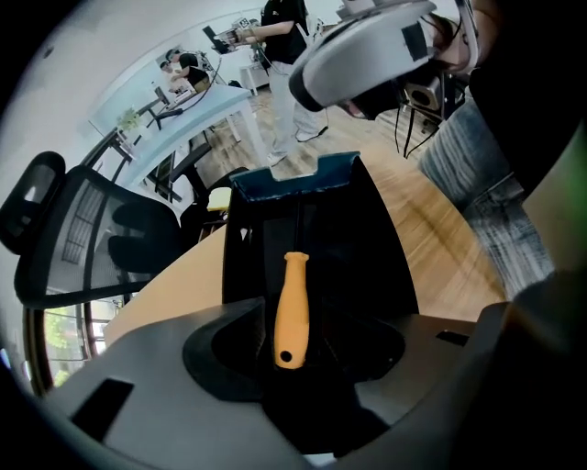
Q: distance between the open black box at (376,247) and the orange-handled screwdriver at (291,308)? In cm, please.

I get 9.6 cm.

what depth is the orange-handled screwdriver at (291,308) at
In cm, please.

Somewhere near 9.4 cm.

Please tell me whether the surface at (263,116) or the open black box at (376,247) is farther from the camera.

The more distant is the surface at (263,116).

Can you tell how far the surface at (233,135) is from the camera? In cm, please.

Maybe 174.8 cm.

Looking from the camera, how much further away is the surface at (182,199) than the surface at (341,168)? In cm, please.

103.3 cm more distance.

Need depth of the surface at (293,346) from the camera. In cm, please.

Roughly 7.9 cm from the viewpoint.

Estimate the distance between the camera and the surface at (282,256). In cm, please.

Around 13.6 cm.

